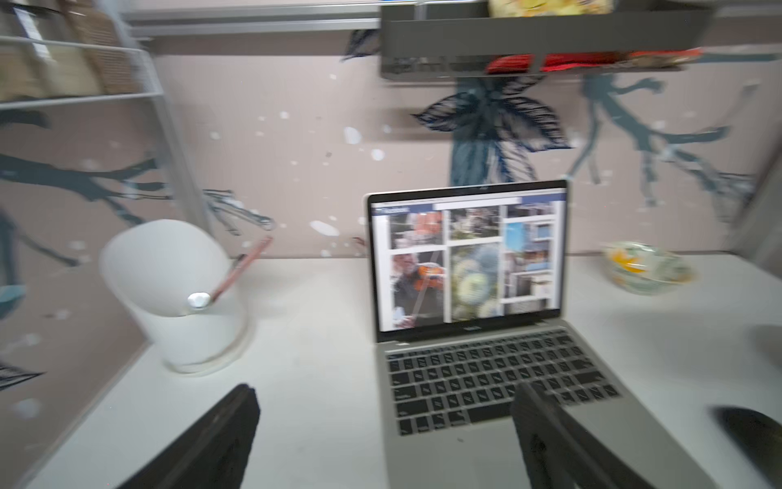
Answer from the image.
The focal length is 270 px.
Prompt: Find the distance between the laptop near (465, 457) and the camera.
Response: 28.8 cm.

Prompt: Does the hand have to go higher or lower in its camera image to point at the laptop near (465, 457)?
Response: Down.

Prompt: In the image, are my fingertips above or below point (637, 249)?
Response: Below.

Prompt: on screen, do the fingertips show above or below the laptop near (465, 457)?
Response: Above.

